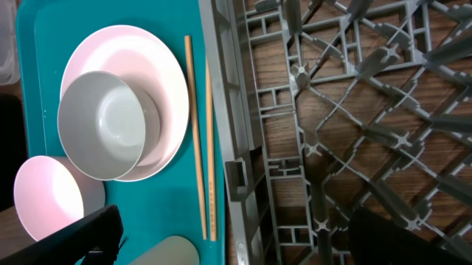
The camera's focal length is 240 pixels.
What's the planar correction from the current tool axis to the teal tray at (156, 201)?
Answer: Left: 10.0 centimeters and down: 13.8 centimeters
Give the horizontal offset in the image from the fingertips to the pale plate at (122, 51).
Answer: Left: 13.7 centimeters
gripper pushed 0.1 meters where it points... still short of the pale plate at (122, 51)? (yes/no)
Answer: Yes
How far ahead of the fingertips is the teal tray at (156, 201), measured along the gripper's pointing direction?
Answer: 16.9 centimeters
